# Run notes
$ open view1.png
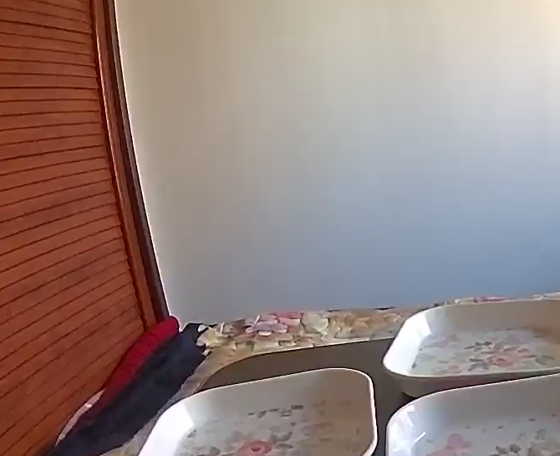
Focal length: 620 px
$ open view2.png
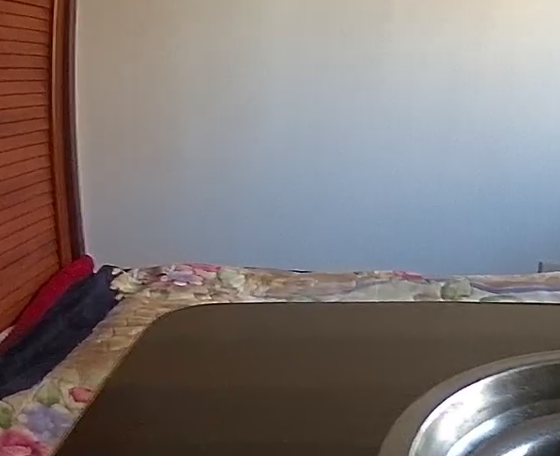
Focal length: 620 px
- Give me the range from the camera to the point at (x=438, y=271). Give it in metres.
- 2.13 m or so.
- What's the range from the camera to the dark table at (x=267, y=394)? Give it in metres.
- It's 0.35 m away.
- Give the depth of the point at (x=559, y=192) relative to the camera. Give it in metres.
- It's roughly 2.01 m from the lens.
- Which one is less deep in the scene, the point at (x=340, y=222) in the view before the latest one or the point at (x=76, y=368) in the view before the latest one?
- Looks like the point at (x=76, y=368) in the view before the latest one.
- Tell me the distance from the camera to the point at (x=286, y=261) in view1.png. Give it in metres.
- Close to 2.27 m.
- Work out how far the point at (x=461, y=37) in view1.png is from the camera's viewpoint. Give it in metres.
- Maybe 1.99 m.
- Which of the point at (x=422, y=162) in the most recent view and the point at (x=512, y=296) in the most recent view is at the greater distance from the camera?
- the point at (x=422, y=162) in the most recent view
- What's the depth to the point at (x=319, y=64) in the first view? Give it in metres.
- About 2.14 m from the camera.
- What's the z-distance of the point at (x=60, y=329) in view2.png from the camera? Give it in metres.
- It's roughly 1.04 m from the lens.
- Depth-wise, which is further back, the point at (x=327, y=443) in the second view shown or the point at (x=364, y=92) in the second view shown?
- the point at (x=364, y=92) in the second view shown
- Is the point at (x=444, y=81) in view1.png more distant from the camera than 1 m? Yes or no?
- Yes
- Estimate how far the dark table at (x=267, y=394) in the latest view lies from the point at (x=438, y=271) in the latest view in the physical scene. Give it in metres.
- Around 1.86 m.
